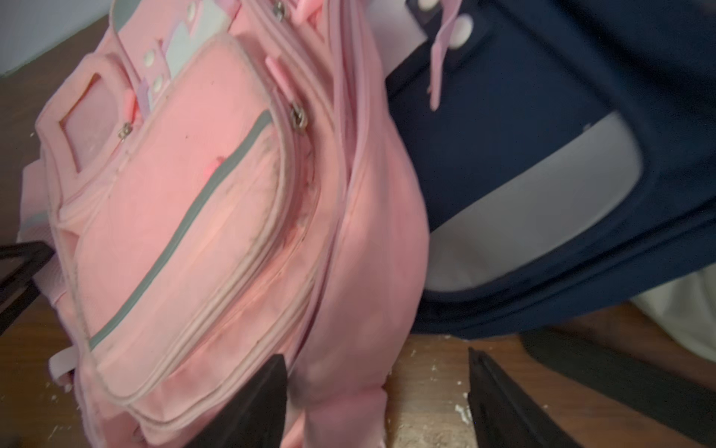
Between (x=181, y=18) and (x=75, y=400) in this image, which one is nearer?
(x=181, y=18)

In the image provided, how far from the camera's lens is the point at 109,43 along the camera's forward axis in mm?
222

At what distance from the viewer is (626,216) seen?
0.363 ft

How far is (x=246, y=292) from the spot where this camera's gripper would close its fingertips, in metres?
0.065

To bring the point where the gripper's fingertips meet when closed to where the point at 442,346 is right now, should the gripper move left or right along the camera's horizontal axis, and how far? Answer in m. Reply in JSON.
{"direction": "right", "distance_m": 0.061}

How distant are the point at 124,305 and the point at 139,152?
9.0cm

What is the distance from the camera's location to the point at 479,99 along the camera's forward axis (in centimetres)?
14.3

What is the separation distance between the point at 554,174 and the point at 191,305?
0.193 m

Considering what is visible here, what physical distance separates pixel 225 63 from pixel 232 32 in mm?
32

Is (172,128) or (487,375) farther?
(172,128)

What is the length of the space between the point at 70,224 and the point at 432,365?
0.301m

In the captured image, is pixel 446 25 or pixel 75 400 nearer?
pixel 446 25

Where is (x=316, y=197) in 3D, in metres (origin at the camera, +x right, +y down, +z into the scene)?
(-0.018, -0.012, 0.117)

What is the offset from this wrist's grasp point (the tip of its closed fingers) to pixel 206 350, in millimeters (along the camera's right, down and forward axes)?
(-81, 12, 39)

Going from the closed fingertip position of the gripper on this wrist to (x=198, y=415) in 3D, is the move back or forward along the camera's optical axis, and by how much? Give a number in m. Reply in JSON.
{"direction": "forward", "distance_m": 0.042}

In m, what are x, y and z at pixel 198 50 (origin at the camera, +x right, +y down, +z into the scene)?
(-0.089, -0.092, 0.142)

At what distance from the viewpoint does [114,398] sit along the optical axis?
15.1cm

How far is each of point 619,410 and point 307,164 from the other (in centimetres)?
21.2

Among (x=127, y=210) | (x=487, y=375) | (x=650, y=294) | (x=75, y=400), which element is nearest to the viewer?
(x=487, y=375)

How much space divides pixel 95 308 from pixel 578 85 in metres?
0.310

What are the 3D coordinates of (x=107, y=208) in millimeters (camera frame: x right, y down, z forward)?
(-171, -10, 172)

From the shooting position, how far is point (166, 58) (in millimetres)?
179

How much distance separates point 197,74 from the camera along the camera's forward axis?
139 millimetres

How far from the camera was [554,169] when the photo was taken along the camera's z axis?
12.4 centimetres

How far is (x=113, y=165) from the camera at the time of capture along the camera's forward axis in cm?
19.0

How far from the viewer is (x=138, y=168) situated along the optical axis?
6.34 inches

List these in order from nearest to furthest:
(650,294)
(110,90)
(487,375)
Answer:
1. (487,375)
2. (650,294)
3. (110,90)
